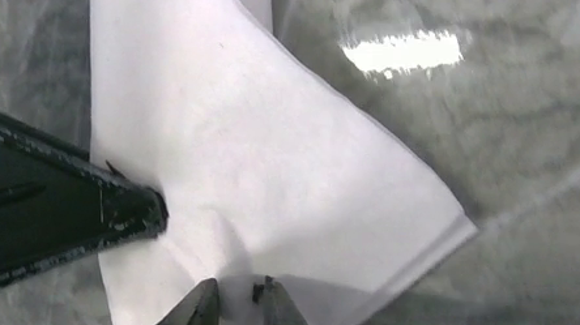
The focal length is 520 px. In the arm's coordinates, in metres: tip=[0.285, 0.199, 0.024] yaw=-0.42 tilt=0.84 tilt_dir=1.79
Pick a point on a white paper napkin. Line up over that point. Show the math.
White paper napkin: at (282, 183)
Going straight down, the gripper lands at: (249, 287)
Gap right in the image ~ 0.011 m
Gap up in the image ~ 0.032 m
Image right, in the arm's axes = (cos(yaw), sin(yaw)) = (cos(-0.42), sin(-0.42)) = (0.913, -0.408)
Image up, in the arm's axes = (-sin(yaw), cos(yaw)) = (0.408, 0.913)
Move = gap right * image right + gap up * image up = 0.011 * (0.913, -0.408) + 0.032 * (0.408, 0.913) = (0.023, 0.025) m
Target = tip + move = (0.285, 0.199) + (0.023, 0.025) = (0.308, 0.224) m
Distance to move = sqrt(0.023**2 + 0.025**2) = 0.034 m
Already lined up (within 0.02 m)? 0.034 >= 0.02, so no
